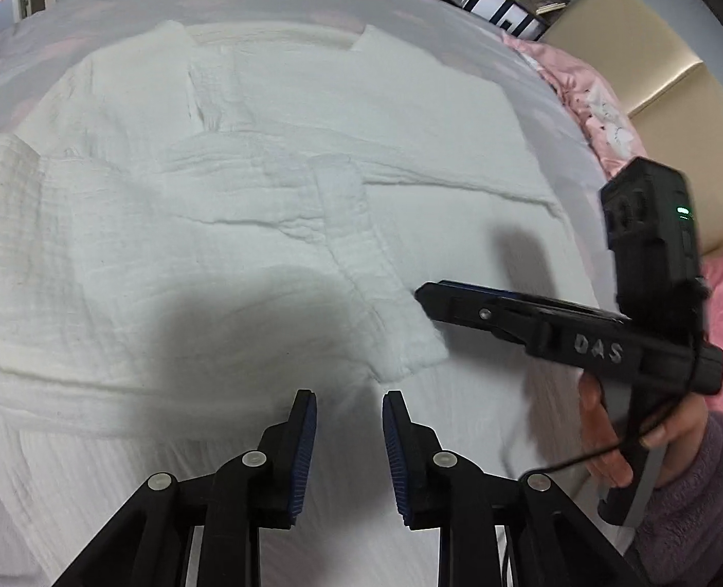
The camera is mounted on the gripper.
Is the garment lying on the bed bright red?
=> No, it's white.
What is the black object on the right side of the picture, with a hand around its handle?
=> A hand-held gripper device
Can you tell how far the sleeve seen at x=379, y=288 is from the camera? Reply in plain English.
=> Roughly 16.6 cm from the viewpoint.
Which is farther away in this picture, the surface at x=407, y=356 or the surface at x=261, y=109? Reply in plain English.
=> The surface at x=261, y=109 is more distant.
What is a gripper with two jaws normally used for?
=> Grasping and holding objects
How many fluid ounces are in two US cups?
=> There are 16 US fluid ounces in two US cups.
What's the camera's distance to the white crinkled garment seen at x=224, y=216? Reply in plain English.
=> Its depth is about 14.9 cm.
